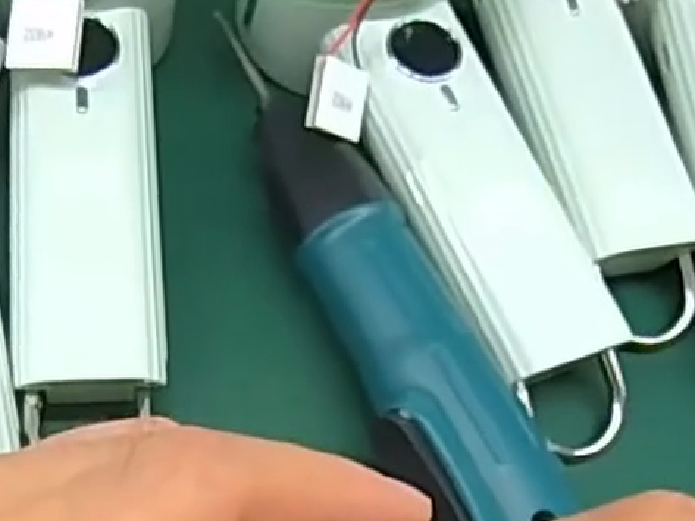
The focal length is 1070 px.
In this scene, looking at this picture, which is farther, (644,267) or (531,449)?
(644,267)

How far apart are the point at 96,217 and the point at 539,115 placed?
0.139 m

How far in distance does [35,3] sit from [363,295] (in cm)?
12.0

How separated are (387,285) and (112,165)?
0.265 ft

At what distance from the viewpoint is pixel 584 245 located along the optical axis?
0.319 meters

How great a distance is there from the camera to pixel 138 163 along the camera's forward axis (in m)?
0.294

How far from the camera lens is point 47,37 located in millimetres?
289

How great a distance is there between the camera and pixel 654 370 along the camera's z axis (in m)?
0.331

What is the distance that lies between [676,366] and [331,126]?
0.122 m

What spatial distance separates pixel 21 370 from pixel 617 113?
0.194 meters

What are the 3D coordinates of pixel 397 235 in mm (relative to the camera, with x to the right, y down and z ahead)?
(13, -7, 302)

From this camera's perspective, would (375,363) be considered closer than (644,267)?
Yes

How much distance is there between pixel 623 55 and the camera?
35.1cm

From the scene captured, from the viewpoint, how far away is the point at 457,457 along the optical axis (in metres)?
0.263

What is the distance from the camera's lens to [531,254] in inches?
12.05

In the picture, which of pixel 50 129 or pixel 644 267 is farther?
pixel 644 267

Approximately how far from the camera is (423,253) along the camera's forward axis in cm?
30.3

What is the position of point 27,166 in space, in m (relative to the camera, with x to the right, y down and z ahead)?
(-0.088, -0.026, 0.288)

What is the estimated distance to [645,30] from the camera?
37.0 cm

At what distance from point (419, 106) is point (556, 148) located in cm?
4.5

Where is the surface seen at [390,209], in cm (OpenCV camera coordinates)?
(1.1, -1.4, 30.7)
